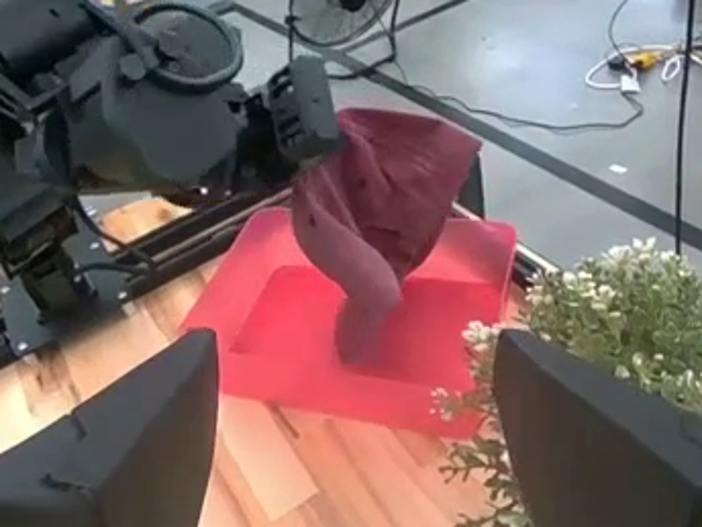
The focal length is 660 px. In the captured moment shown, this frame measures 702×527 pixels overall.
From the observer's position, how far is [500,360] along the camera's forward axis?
4.23 inches

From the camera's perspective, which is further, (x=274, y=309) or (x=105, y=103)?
(x=274, y=309)

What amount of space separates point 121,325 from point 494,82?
228.5cm

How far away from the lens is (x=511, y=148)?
2.303m

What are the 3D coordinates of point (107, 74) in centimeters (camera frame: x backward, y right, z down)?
(-30.8, -11.8, -9.1)

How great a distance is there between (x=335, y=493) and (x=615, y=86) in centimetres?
236.4

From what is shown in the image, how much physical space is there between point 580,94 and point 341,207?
2247 mm

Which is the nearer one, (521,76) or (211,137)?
(211,137)

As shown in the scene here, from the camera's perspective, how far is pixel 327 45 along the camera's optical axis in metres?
2.906

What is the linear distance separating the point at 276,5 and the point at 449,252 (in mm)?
3473

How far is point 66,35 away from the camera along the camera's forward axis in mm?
341

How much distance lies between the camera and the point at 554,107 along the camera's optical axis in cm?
245.1

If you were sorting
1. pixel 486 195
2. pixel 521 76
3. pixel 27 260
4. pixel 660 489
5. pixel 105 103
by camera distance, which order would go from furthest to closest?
pixel 521 76, pixel 486 195, pixel 27 260, pixel 105 103, pixel 660 489

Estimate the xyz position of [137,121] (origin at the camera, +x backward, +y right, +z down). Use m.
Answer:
(-0.309, -0.103, -0.068)

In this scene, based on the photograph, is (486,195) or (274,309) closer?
(274,309)

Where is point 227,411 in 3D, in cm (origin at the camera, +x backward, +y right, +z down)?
(-56.2, -10.6, 12.6)

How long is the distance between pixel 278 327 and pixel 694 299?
389 mm

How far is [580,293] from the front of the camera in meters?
0.310

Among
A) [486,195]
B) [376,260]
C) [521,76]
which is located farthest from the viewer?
[521,76]

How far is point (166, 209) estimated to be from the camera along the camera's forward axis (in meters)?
0.802

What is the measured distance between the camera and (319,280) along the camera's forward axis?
0.668m

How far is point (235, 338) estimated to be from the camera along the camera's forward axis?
620mm
